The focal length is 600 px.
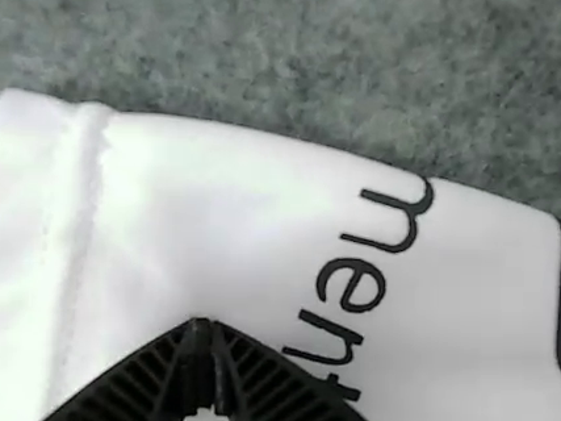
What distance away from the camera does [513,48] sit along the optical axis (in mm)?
109

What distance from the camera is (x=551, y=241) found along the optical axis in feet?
0.368

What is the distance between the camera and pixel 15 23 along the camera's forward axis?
0.100m

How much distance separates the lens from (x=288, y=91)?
0.107m

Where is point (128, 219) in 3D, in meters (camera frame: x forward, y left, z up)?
(0.104, 0.027, -0.001)

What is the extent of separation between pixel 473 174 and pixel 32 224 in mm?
81

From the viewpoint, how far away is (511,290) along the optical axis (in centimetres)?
11.3

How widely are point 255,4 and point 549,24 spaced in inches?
1.99

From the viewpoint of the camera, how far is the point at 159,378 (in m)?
0.105

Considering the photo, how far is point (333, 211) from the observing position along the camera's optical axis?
10.6cm

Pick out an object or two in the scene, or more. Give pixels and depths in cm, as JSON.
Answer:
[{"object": "white shirt", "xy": [224, 233], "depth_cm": 10.6}]

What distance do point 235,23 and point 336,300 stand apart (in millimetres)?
52

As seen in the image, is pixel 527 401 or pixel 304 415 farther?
pixel 527 401

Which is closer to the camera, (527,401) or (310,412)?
(310,412)

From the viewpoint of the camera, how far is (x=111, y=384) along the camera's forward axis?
0.101m

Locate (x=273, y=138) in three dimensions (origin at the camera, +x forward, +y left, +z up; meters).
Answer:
(0.104, 0.001, 0.012)
